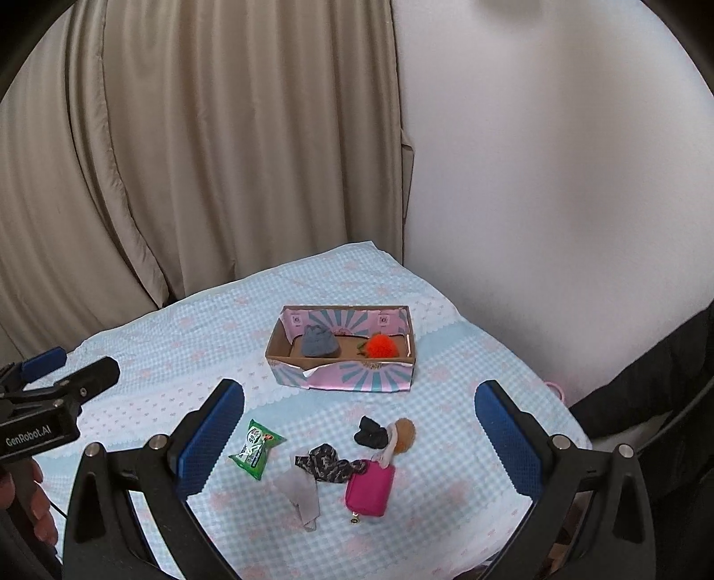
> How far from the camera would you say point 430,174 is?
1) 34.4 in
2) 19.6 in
1
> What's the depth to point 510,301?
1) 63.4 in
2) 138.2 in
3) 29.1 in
3
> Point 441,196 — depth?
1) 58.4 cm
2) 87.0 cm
2
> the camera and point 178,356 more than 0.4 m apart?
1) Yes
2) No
1
